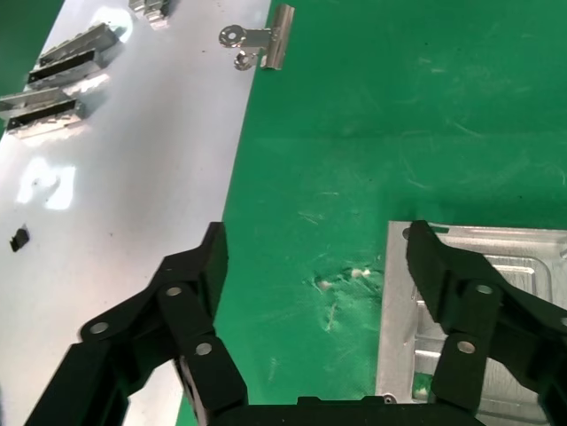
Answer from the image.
Q: How much distance separates the camera from the spot at pixel (x=142, y=337) (cm)? Tell me briefly.
A: Depth: 10.4 centimeters.
Q: How much distance separates the camera from the spot at pixel (x=148, y=76) (cm)? Tell me briefly.
A: Depth: 56.1 centimeters.
Q: How much distance separates the camera from the spot at pixel (x=174, y=69) (cm)? Tell me briefly.
A: Depth: 54.8 centimeters.
